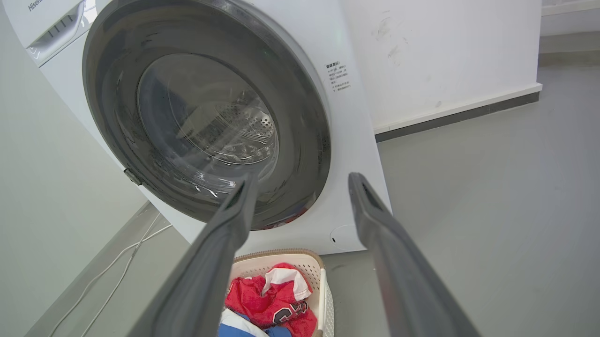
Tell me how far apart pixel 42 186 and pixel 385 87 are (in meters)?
1.48

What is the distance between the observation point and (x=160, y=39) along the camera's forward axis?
34.8 cm

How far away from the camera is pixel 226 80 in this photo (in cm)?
42.1

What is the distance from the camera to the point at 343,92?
390mm

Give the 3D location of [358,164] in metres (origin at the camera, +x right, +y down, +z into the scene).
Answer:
(0.124, -0.004, 0.468)

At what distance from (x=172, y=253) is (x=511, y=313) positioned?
3.693ft

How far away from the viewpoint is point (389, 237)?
0.07 metres

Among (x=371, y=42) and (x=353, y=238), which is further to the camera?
(x=371, y=42)

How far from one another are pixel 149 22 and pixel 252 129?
246 mm

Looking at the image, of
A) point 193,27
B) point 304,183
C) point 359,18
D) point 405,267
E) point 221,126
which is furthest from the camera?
point 359,18

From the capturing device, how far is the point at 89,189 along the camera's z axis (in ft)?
3.55

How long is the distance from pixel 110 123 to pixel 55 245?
90.8 centimetres

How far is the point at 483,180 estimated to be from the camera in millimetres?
699

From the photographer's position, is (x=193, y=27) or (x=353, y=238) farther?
(x=353, y=238)

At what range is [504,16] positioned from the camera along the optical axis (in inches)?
29.71

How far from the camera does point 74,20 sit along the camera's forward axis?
39.4 centimetres

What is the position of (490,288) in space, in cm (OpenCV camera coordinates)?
(41.7, 26.6, 47.5)

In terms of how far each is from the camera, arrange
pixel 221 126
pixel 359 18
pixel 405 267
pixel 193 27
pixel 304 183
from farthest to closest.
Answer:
pixel 359 18
pixel 221 126
pixel 304 183
pixel 193 27
pixel 405 267

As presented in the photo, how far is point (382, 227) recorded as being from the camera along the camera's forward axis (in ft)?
0.25

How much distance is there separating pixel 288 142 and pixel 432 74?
79.8 cm

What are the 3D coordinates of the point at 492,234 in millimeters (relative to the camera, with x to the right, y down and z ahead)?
(494, 175, 562)

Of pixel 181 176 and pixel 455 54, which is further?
pixel 455 54

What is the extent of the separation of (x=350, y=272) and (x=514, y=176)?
570mm
